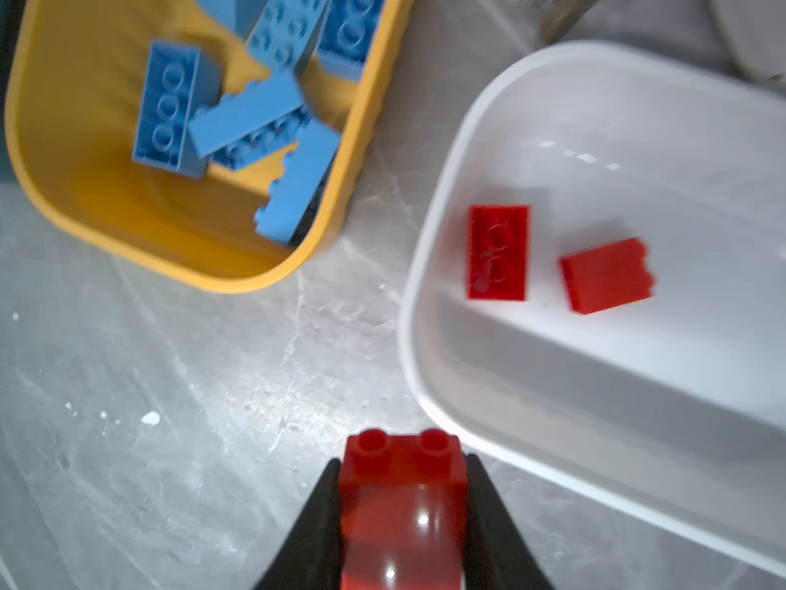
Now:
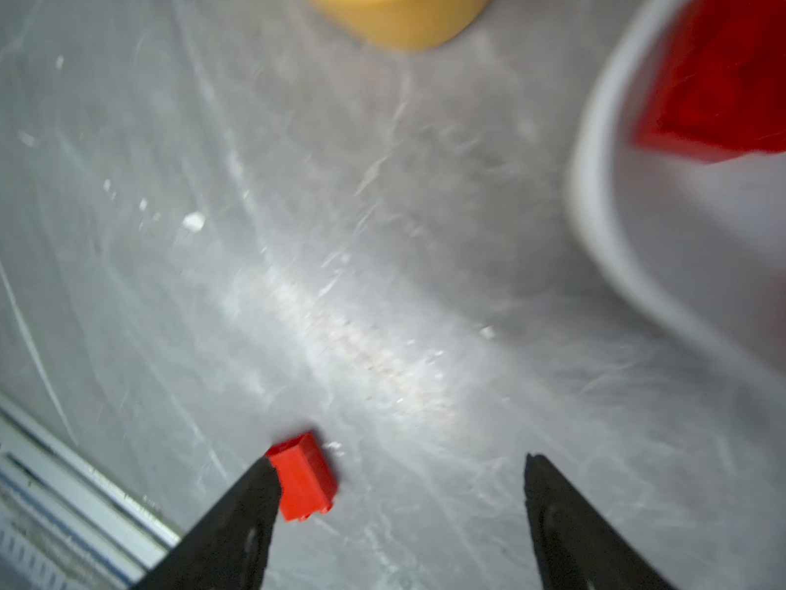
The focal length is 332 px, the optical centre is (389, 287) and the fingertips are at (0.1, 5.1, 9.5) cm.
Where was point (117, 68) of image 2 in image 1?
[68, 311]
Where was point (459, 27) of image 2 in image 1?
[328, 242]
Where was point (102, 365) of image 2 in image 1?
[80, 571]
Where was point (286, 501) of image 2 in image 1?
out of view
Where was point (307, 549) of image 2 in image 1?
out of view
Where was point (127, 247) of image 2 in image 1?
[92, 454]
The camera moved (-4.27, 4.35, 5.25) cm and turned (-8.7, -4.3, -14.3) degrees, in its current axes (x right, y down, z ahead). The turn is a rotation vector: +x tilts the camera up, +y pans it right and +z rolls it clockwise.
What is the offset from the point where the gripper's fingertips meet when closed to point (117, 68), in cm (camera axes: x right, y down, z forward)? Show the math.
Match in image 1: (68, 311)
Lens distortion: small, but non-square pixels can throw off triangulation
Depth by eye ≈ 19.2 cm
Right of the camera ≈ -15.9 cm
Down from the camera ≈ -11.9 cm
From the fingertips = (right, down, depth) - fingertips = (-15.9, -11.9, 19.2) - (0.1, 5.1, 9.5) = (-16.0, -17.0, 9.7) cm
Is that point where the fingertips would close? no
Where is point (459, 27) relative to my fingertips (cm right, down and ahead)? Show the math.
Match in image 1: (328, 242)
Lens distortion: small, but non-square pixels can throw off triangulation
Depth by eye ≈ 14.6 cm
Right of the camera ≈ 3.1 cm
Down from the camera ≈ -10.7 cm
From the fingertips = (right, down, depth) - fingertips = (3.1, -10.7, 14.6) - (0.1, 5.1, 9.5) = (3.0, -15.8, 5.1) cm
Is that point where the fingertips would close? no
